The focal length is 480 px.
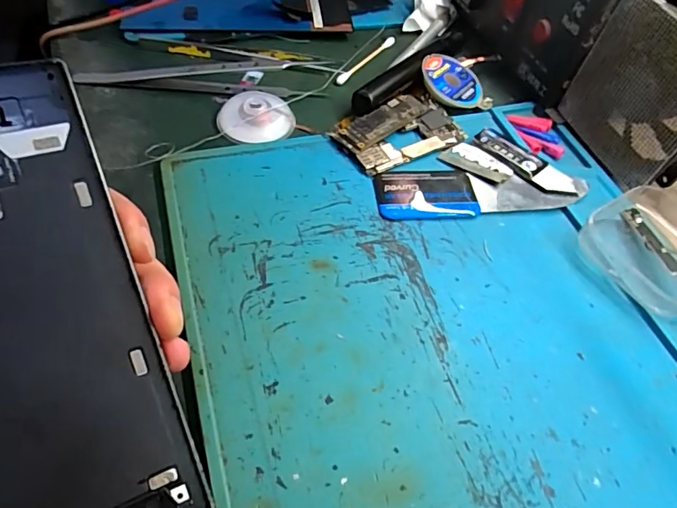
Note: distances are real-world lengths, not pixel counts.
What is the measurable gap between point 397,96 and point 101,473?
0.825ft

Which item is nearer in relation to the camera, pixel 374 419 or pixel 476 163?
pixel 374 419

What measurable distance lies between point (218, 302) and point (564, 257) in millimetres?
174

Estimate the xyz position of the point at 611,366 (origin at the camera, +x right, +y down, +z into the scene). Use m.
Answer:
(0.122, 0.050, 0.209)

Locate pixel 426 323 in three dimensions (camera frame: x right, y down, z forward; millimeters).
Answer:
(40, 32, 216)

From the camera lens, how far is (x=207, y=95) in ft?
0.99

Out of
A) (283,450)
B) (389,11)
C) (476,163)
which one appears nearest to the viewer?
(283,450)

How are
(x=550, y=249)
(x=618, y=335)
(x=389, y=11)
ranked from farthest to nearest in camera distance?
(x=389, y=11), (x=550, y=249), (x=618, y=335)

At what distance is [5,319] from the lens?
15.1 centimetres

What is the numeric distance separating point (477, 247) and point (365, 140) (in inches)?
3.50

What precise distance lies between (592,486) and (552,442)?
0.065 feet

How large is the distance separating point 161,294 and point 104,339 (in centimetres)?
2.3

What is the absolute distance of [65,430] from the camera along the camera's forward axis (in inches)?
5.99

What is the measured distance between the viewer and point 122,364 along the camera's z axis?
0.16 metres

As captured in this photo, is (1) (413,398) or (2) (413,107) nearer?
(1) (413,398)

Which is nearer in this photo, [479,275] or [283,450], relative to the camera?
[283,450]

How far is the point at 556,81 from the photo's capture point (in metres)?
0.30

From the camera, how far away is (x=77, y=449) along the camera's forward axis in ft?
0.50

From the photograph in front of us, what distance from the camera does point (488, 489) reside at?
0.578 feet

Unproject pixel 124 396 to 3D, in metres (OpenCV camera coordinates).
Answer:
(-0.071, 0.047, 0.159)

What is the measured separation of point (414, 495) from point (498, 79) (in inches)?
10.98

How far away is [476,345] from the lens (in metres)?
0.21

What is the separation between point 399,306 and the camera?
0.721ft
